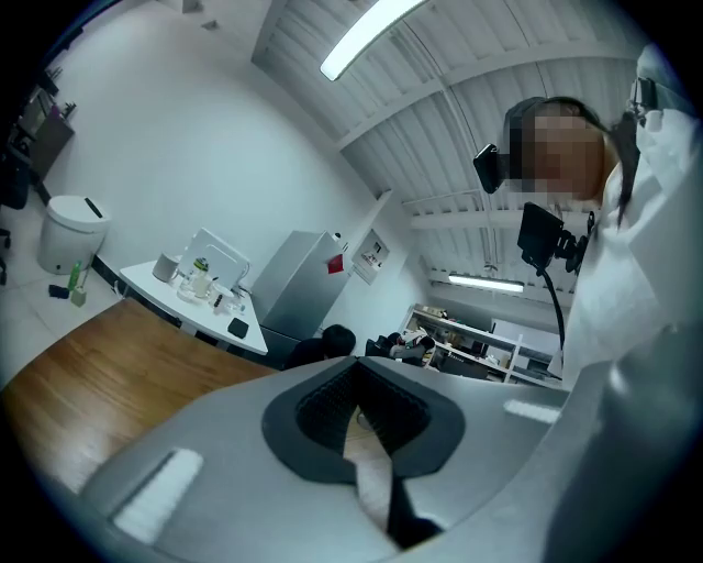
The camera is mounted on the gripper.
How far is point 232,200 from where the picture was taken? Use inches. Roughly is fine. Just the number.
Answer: 50
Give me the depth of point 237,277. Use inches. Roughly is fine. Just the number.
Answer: 30
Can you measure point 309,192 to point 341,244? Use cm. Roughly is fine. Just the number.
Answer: 73
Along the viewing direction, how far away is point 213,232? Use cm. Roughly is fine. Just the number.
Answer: 121
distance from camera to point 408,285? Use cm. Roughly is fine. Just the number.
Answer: 311
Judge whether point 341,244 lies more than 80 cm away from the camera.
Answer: Yes
